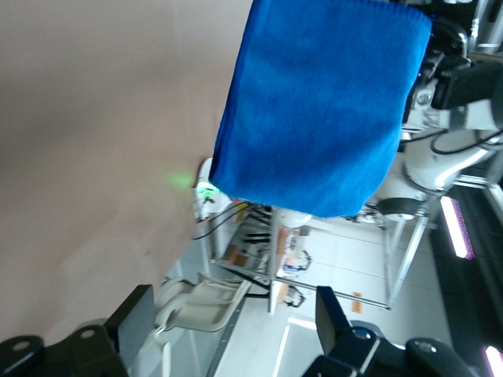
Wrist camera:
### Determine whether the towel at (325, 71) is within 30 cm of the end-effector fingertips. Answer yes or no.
yes

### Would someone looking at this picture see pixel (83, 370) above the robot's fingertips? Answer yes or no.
no

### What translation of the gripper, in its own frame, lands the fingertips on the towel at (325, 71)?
right 5.7 cm / up 13.8 cm / forward 4.8 cm

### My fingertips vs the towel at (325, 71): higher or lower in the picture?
lower

